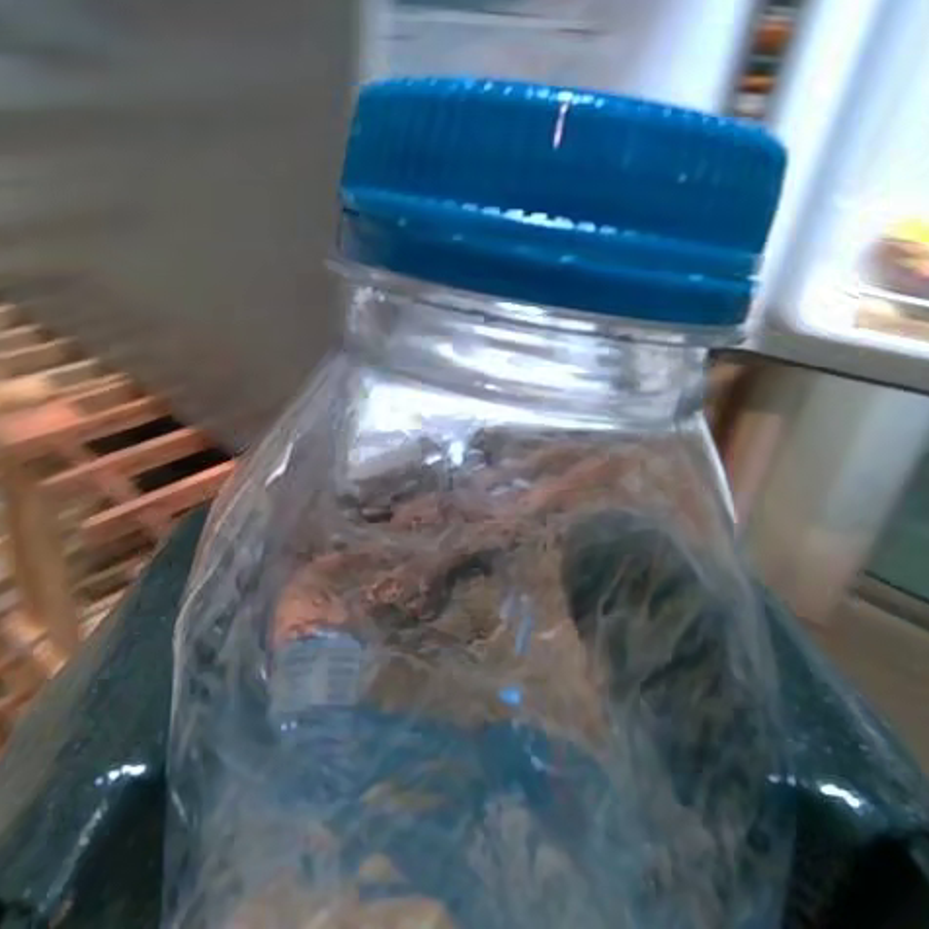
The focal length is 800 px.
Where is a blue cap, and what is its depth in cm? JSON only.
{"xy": [518, 192], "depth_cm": 5.9}
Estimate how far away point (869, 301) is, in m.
0.502
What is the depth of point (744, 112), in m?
0.523
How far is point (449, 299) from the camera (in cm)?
6.5
